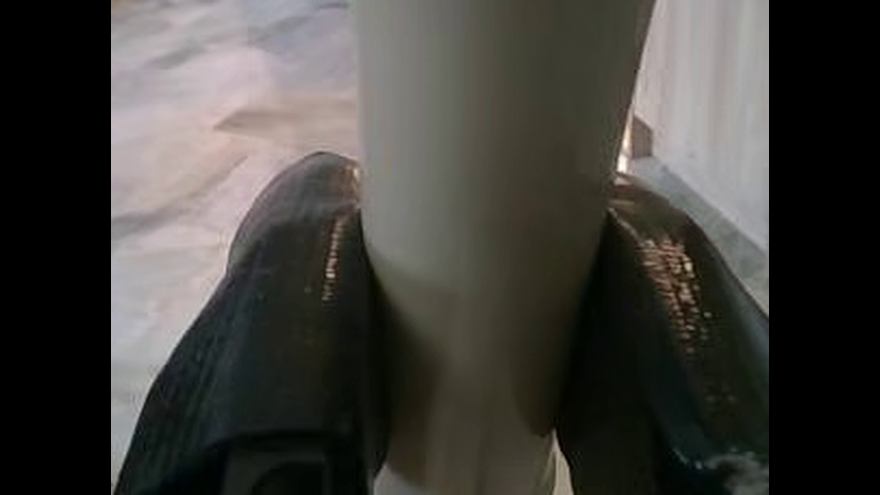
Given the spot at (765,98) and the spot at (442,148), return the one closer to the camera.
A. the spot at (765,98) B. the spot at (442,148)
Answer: B
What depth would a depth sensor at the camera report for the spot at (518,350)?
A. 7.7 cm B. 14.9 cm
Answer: A
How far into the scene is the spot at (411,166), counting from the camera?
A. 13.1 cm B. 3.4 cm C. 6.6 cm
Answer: C
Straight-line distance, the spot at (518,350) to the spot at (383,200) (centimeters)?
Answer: 1.8 cm.
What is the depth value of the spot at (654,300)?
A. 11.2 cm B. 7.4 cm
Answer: B
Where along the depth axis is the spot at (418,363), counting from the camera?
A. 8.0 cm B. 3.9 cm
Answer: A
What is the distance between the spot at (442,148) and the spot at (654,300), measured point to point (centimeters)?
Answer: 2.3 cm.
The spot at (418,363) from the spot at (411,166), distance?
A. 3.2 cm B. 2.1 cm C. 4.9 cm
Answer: B
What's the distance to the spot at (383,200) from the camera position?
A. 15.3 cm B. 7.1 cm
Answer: B
